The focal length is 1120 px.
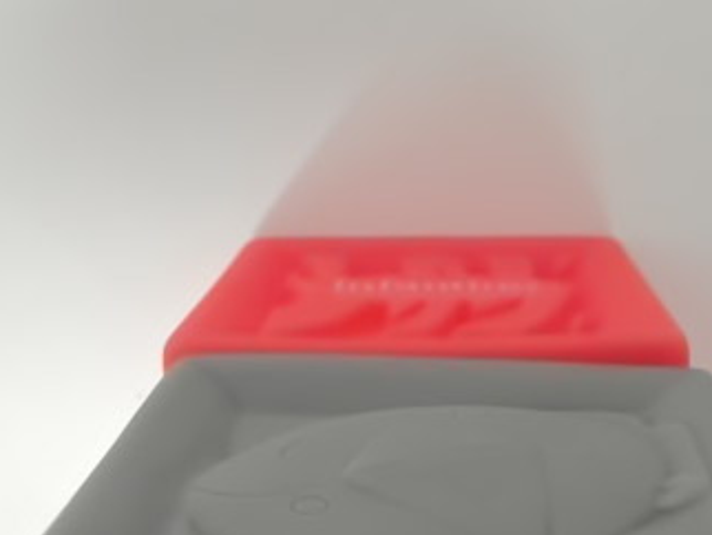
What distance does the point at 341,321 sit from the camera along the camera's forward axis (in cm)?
12.7

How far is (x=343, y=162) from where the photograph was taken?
16.2 centimetres

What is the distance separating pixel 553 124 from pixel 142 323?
0.067 m

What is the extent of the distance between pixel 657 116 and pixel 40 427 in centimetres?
10.3

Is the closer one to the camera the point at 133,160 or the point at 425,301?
the point at 425,301

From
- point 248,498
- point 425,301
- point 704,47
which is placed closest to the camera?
point 248,498

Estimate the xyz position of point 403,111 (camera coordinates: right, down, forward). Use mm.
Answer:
(7, -22, 160)

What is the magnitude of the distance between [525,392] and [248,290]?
1.71 inches

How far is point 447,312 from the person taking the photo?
13.0 centimetres

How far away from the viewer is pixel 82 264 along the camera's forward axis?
0.555ft

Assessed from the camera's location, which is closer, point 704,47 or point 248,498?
point 248,498

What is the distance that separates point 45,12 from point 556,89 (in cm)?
7.1

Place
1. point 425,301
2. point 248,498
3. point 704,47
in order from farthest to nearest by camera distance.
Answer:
point 704,47 > point 425,301 > point 248,498

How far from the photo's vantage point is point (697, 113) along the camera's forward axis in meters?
0.156

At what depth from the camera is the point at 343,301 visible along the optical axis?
13.4 centimetres

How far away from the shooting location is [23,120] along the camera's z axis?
16.5 centimetres

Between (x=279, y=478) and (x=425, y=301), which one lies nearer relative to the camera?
(x=279, y=478)

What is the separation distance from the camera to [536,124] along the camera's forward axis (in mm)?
159

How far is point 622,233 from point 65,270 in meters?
0.082

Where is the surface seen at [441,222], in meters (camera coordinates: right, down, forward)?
(0.012, -0.007, 0.163)

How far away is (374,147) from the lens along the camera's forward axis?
6.35 inches

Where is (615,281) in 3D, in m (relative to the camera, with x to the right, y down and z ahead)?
(0.033, 0.002, 0.139)

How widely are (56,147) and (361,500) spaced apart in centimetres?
9.8
